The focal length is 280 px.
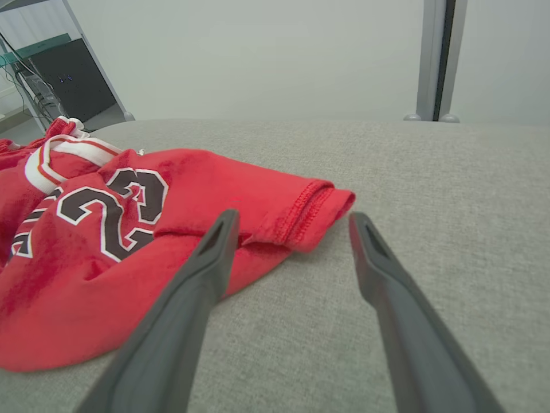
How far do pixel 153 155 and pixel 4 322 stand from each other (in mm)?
144

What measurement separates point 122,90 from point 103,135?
579 millimetres

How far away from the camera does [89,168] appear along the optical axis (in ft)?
0.812

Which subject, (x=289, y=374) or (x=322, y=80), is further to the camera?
(x=322, y=80)

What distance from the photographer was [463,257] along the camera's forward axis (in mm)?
154

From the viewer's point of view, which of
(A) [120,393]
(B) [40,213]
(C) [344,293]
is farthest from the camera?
(B) [40,213]

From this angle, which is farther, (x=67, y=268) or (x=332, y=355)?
(x=67, y=268)

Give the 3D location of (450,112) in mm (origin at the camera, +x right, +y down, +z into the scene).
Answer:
(351, -189, 530)

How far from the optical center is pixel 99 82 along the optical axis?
202.2cm

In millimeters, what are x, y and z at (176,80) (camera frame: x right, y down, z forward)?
(-288, -369, 834)

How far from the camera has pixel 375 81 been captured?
56.1 centimetres

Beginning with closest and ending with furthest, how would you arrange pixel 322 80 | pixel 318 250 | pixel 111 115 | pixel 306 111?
pixel 318 250
pixel 322 80
pixel 306 111
pixel 111 115

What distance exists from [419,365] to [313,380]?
8.8cm

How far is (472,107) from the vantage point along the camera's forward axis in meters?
0.503

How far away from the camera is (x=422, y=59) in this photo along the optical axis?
1.627 feet

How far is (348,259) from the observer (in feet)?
0.564

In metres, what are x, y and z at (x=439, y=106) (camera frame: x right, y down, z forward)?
(0.335, -0.205, 0.544)

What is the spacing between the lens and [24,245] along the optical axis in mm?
193

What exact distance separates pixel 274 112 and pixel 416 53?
1.182 feet

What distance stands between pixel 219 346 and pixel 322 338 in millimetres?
56

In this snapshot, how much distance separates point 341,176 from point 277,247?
0.101 meters

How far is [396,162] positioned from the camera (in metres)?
0.242

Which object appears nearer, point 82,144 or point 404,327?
point 404,327
